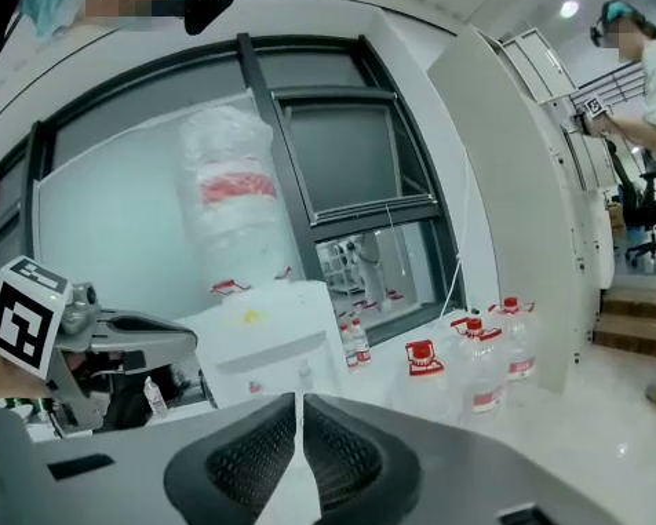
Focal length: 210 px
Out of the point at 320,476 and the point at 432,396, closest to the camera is the point at 320,476.
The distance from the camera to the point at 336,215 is 110.7 centimeters.
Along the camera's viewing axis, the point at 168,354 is 14.9 centimeters out.
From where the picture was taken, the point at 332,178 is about 130.2 centimeters away.
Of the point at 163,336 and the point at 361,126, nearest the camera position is the point at 163,336.
